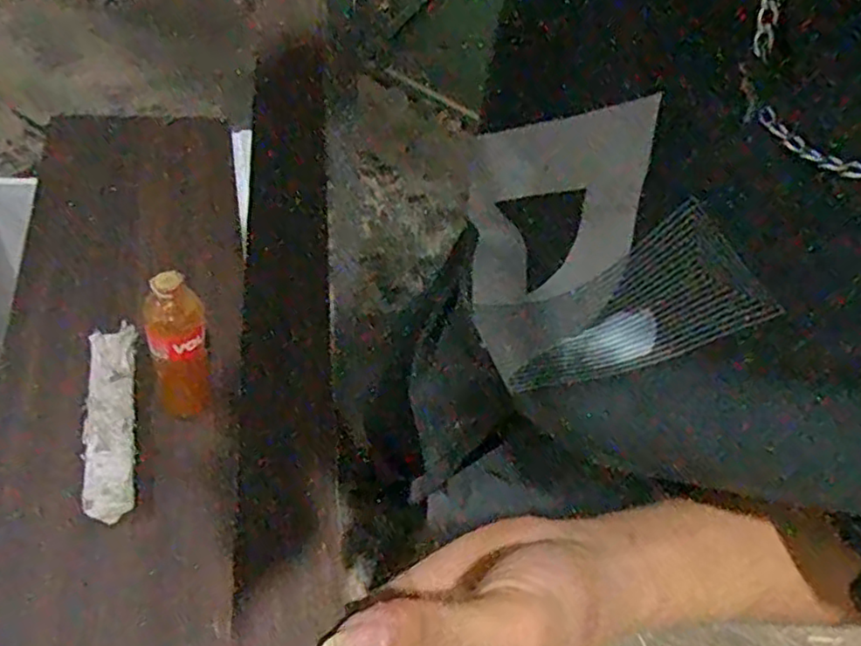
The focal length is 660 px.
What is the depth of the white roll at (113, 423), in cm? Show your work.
Edges: (111, 332), (107, 524)
Physical span ≈ 24.0 cm
Span in pixels = √((111 − 107)² + (524 − 332)²) = 192 px
Distance = focal length × physical span ÷ span in pixels = 660 × 24.0 ÷ 192 = 82.5 cm
